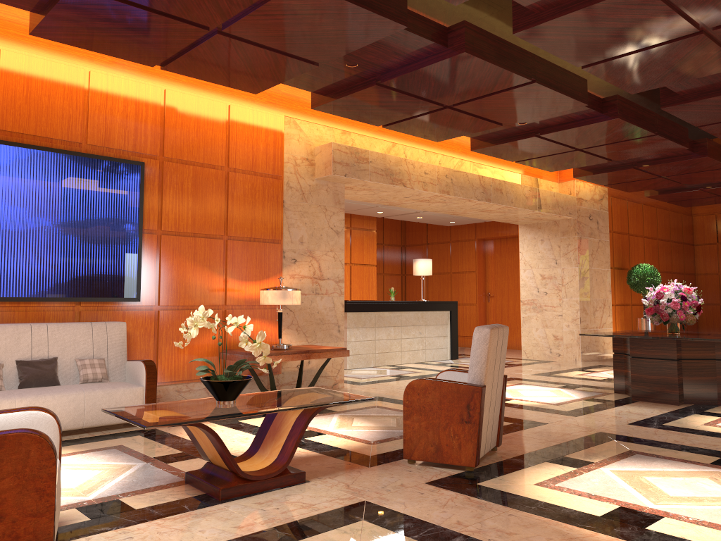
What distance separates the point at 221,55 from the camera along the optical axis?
5.47 metres

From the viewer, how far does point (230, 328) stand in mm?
3718

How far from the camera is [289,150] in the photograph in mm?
7927

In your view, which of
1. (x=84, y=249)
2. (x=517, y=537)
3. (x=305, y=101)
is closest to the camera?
(x=517, y=537)

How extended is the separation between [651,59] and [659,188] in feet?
23.1

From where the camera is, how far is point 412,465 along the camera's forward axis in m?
4.33

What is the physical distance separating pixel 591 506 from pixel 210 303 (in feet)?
15.3

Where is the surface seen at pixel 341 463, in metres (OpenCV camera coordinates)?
(-0.14, 1.53, 4.38)

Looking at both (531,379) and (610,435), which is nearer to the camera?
(610,435)

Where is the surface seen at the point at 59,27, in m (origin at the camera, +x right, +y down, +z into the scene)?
(-2.38, -1.72, 4.92)

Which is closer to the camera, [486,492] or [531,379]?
[486,492]

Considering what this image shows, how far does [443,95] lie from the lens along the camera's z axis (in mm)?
6530

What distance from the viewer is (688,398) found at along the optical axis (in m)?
6.90

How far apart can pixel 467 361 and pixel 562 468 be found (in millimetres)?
7662

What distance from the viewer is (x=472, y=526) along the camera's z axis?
3.14 m

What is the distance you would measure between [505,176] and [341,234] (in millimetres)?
4079

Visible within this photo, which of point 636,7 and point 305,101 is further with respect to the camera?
point 305,101

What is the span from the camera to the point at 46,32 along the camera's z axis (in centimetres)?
500

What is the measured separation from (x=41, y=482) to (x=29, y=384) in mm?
3143

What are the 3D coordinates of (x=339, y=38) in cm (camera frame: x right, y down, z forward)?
(-18, -170, 512)

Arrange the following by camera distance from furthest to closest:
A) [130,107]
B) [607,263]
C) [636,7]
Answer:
[607,263] > [130,107] > [636,7]

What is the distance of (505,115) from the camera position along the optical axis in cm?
725

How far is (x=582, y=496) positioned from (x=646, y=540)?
0.67 m
